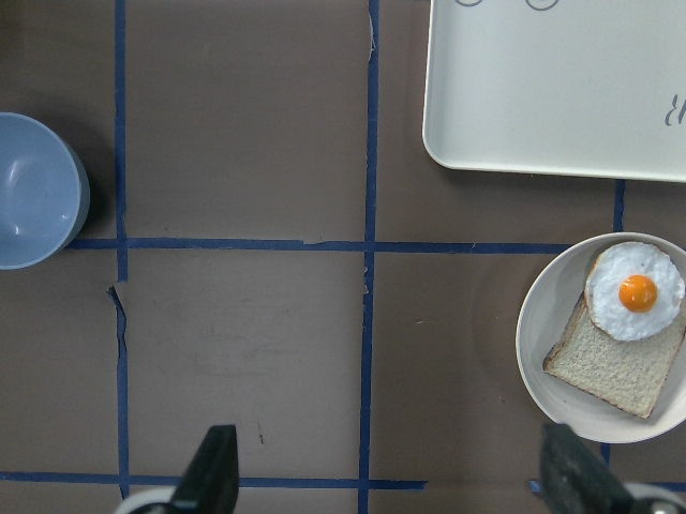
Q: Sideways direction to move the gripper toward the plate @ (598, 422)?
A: right
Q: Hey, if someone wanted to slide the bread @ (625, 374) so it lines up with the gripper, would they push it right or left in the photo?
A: left
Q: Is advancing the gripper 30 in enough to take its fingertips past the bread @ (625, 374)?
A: yes
